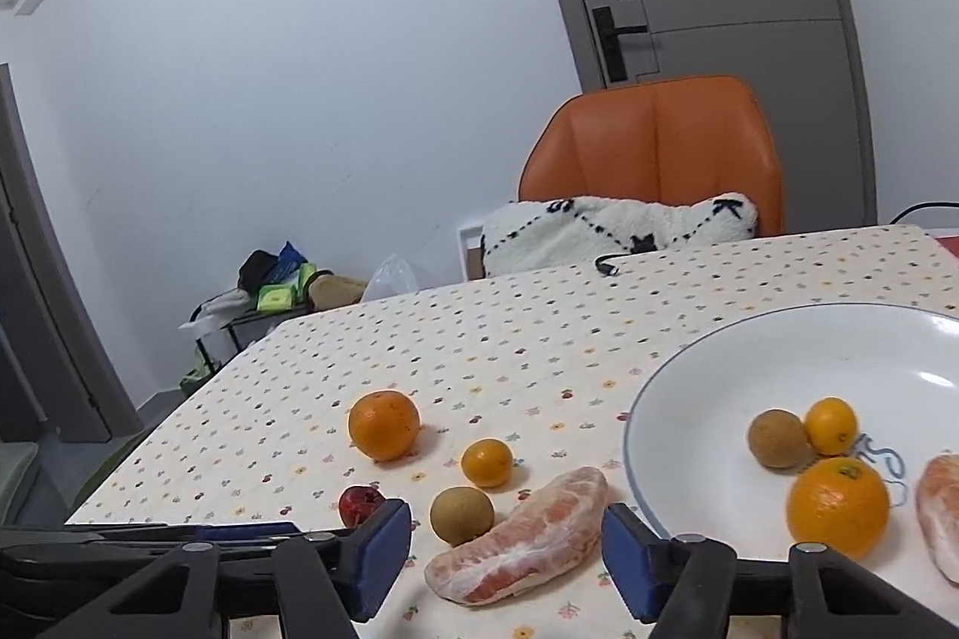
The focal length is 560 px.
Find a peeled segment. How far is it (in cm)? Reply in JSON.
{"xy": [553, 530], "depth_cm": 21.2}
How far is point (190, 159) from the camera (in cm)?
183.2
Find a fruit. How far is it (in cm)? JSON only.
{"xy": [778, 442], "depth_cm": 21.3}
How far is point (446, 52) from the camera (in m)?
1.51
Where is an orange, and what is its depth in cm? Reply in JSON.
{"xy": [836, 503], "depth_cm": 16.1}
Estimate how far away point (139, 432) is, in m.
2.38
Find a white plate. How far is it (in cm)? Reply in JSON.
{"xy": [932, 385], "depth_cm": 21.7}
